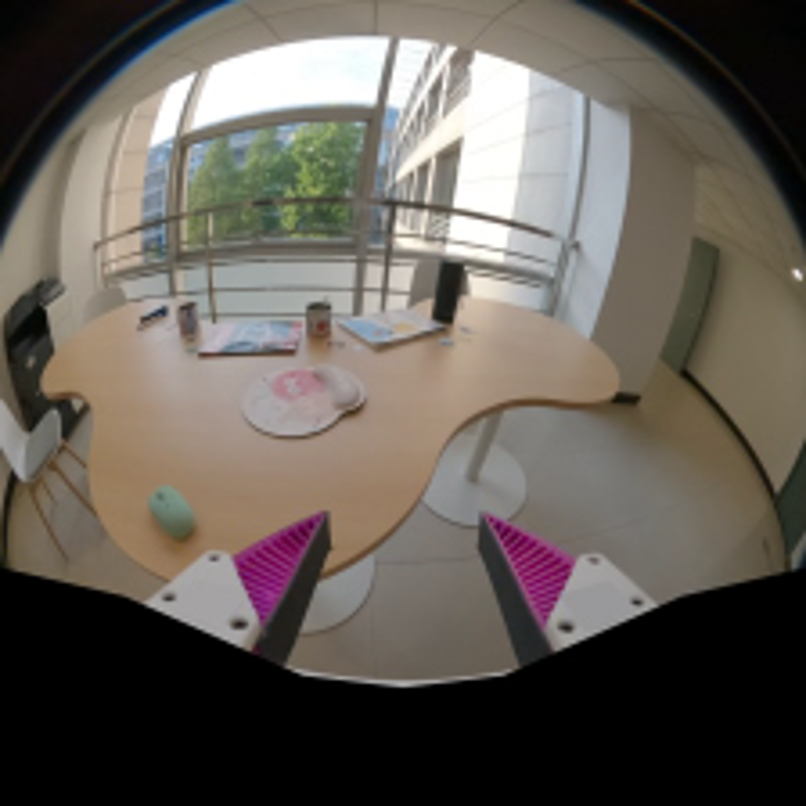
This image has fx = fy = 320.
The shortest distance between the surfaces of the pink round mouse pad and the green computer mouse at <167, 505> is 198 mm.
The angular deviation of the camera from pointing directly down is 55 degrees.
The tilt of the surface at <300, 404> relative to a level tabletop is 1 degree.
